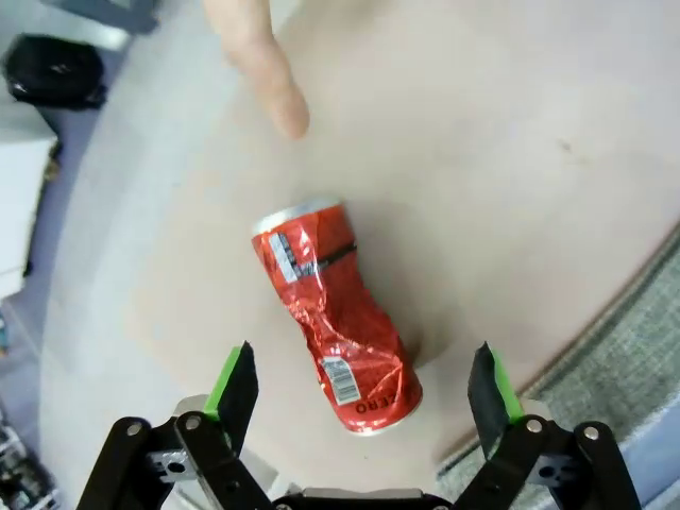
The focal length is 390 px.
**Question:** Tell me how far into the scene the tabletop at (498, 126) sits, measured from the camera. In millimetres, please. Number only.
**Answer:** 183

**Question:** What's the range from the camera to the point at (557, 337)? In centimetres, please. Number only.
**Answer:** 20.1

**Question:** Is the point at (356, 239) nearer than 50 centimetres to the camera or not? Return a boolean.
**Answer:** true

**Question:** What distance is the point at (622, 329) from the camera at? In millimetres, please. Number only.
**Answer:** 166

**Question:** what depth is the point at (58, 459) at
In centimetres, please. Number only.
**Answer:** 229.8

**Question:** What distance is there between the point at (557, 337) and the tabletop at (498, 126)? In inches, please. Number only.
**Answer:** 4.9

